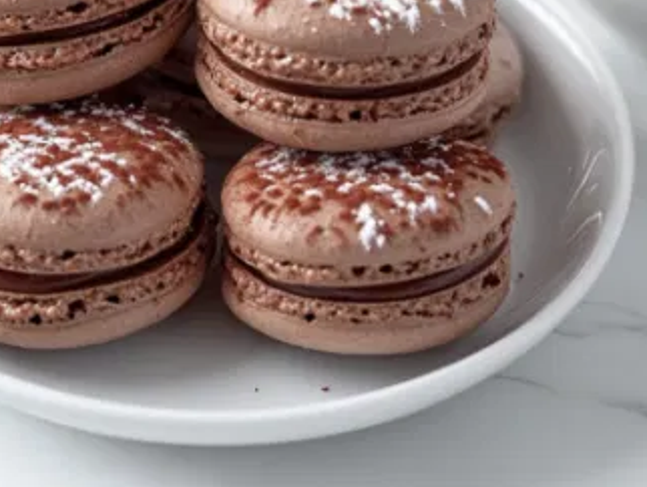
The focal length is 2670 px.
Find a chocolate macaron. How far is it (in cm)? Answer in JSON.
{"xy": [344, 29], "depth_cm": 42.7}
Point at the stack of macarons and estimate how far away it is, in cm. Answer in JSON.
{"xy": [183, 75], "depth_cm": 47.1}
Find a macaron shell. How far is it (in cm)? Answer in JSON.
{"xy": [75, 306], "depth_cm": 42.5}
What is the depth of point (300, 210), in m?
0.423
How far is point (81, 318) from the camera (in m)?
0.425
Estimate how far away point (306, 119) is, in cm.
43.3
